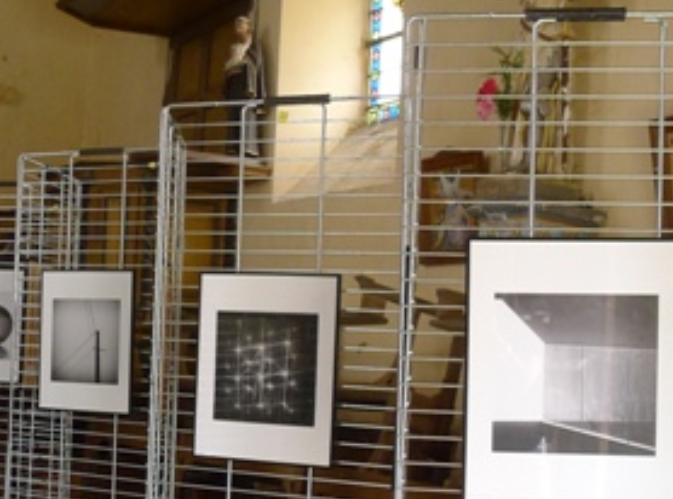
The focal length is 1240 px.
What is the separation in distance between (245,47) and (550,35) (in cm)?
350

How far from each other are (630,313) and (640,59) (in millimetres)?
3326

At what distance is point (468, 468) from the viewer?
257 centimetres

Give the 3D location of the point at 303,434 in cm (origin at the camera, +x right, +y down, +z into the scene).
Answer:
(-9, 49, 322)

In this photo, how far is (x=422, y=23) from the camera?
2.90m

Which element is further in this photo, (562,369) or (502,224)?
(502,224)

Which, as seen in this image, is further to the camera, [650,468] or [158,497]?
[158,497]

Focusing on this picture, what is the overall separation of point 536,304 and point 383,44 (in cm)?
650

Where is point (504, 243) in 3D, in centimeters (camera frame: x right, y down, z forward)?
(36, -1, 261)

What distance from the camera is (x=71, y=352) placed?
441 cm

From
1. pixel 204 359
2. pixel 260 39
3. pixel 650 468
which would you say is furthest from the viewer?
pixel 260 39

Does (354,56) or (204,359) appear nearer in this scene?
(204,359)

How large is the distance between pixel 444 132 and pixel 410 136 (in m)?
4.13

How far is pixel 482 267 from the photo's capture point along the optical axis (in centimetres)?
262

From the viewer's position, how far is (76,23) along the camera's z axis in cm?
1168

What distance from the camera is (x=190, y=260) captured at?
8.95 meters

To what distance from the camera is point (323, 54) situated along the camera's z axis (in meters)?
8.85

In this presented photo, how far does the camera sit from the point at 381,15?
8969 millimetres

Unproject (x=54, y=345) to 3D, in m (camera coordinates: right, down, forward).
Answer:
(-1.01, 0.35, 4.46)

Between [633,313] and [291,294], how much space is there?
1.04m

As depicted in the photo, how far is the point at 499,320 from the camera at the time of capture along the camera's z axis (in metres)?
2.60

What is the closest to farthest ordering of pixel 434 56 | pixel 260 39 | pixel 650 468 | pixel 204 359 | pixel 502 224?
pixel 650 468 < pixel 204 359 < pixel 502 224 < pixel 434 56 < pixel 260 39

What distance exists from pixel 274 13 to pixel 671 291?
6582 millimetres
